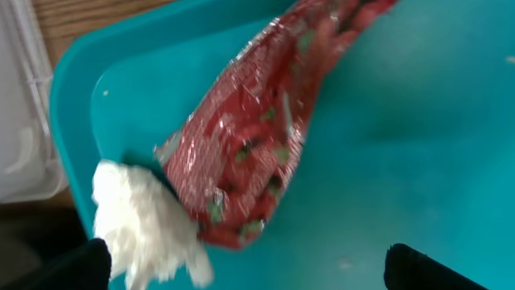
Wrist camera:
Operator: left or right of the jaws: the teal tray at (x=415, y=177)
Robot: Right for the teal tray.
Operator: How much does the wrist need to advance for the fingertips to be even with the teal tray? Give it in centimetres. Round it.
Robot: Approx. 4 cm.
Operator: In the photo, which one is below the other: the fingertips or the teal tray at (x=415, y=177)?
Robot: In the photo, the fingertips are below the teal tray at (x=415, y=177).
